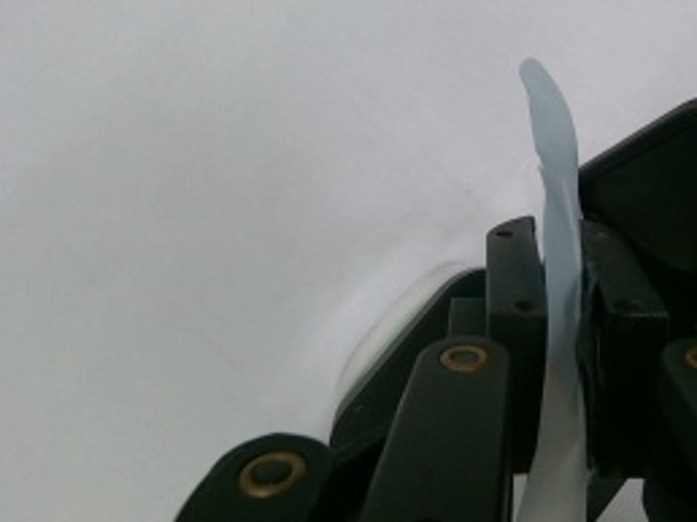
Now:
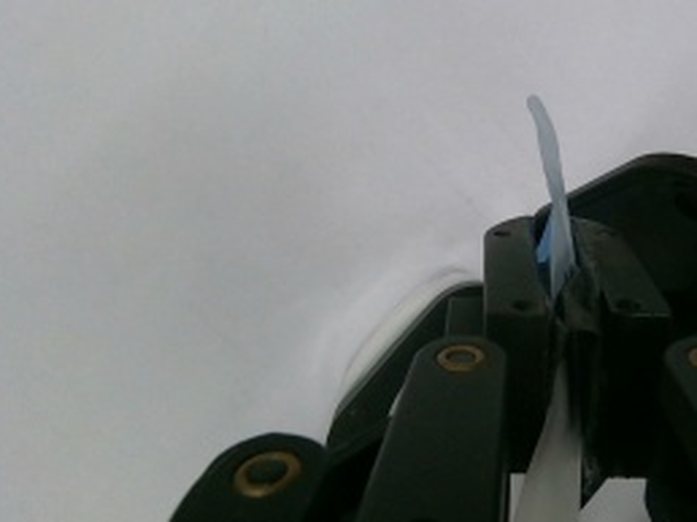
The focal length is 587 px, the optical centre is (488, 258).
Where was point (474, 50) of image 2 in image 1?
[470, 34]
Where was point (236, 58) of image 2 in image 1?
[220, 43]
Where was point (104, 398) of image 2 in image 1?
[79, 409]
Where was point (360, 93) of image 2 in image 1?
[352, 79]
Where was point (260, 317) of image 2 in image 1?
[250, 318]
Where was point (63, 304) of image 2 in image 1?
[34, 307]
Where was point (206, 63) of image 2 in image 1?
[188, 48]
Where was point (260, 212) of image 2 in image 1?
[248, 205]
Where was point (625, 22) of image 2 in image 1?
[623, 7]
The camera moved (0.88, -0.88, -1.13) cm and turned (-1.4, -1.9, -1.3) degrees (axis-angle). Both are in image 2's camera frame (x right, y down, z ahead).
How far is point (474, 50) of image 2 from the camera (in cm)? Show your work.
Same point in image 1: (470, 34)
Lens distortion: small
Corrected for the turn = (470, 34) rotated by (1.4, 1.9, 1.3) degrees = (495, 17)
Shift in y = 17 − 50 = -33 px
Pixels from centre = 17 − 258 = -241 px
Depth = (focal length × move down − pixels from centre × move ahead) ÷ shift = (587 × (-0.88) − (-241) × (-1.13)) ÷ (-33) = (-516.56 − 272.33) ÷ (-33) = -788.89 ÷ (-33) = 23.9 cm
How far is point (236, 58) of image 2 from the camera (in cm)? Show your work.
Same point in image 1: (220, 43)
Lens distortion: small
Corrected for the turn = (220, 43) rotated by (1.4, 1.9, 1.3) degrees = (246, 24)
Shift in y = 24 − 58 = -34 px
Pixels from centre = 24 − 258 = -234 px
Depth = (focal length × move down − pixels from centre × move ahead) ÷ shift = (587 × (-0.88) − (-234) × (-1.13)) ÷ (-34) = (-516.56 − 264.42) ÷ (-34) = -780.98 ÷ (-34) = 23.0 cm
